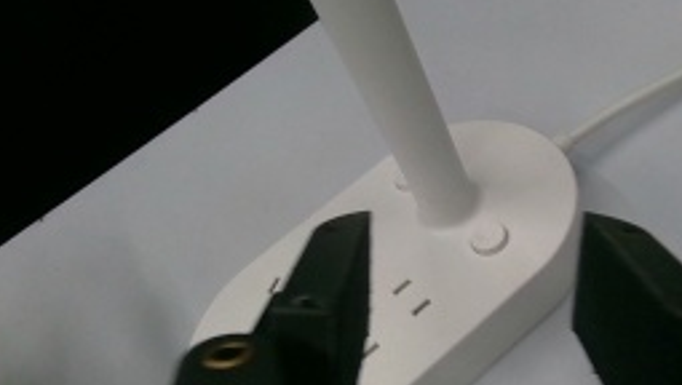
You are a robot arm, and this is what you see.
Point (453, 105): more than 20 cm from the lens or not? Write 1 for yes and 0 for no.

1

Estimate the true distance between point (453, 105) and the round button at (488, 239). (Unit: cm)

13.1 cm.

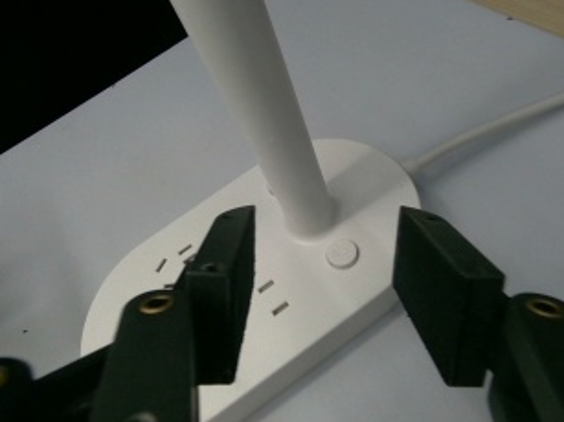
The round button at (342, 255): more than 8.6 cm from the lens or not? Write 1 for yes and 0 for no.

1

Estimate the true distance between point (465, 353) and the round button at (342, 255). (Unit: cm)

10.5 cm.

